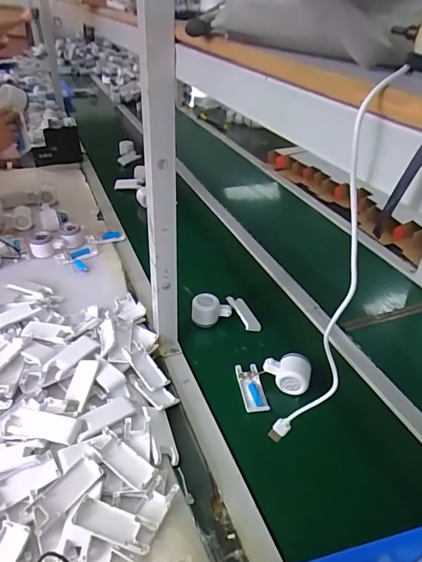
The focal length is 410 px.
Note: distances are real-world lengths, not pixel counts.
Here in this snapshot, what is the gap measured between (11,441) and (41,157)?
1.131 metres

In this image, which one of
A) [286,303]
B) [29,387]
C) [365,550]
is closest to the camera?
[365,550]

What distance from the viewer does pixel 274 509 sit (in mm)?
719

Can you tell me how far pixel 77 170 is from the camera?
1431 millimetres

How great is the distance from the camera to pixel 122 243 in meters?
1.084

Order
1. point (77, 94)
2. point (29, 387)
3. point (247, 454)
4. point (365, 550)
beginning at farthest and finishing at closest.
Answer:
point (77, 94) → point (247, 454) → point (29, 387) → point (365, 550)

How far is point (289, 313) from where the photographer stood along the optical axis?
880 mm

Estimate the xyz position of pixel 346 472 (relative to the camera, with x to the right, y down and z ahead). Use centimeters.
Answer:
(24.1, 34.2, 72.8)

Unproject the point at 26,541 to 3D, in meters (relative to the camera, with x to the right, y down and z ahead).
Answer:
(-0.226, 0.319, 0.499)

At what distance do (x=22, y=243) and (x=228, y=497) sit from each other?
0.766 meters

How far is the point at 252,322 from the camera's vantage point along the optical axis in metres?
0.875

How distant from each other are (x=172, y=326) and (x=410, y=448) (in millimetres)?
474

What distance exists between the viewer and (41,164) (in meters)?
1.458

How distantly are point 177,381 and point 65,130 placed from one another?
1038 mm

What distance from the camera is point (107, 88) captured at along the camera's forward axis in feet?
7.994

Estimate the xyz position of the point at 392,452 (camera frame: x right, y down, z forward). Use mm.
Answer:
(319, 302, 716)

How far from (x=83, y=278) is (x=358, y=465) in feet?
2.301

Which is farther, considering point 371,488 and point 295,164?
point 295,164

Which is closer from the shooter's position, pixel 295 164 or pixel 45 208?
pixel 45 208

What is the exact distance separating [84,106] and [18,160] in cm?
139.5

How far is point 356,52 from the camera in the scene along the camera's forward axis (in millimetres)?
338

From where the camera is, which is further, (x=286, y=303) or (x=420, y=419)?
(x=286, y=303)

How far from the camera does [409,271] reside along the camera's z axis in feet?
3.563
